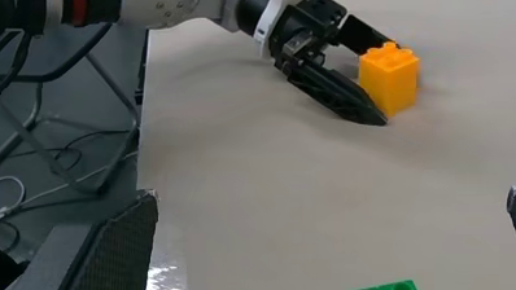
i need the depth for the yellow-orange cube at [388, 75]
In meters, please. 0.352 m
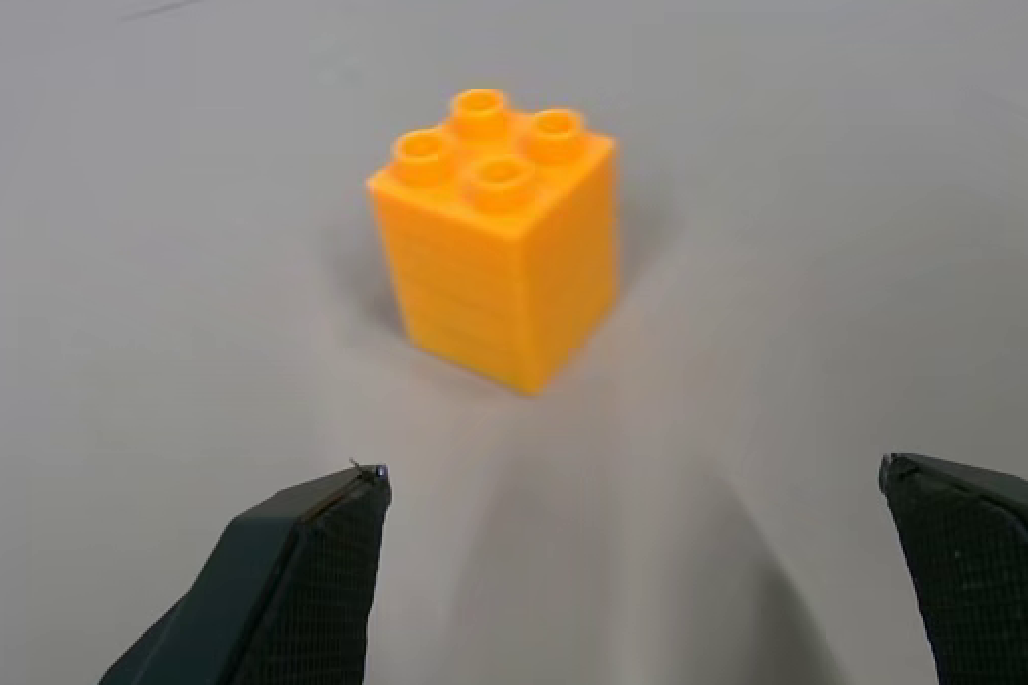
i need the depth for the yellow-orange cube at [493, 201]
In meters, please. 0.131 m
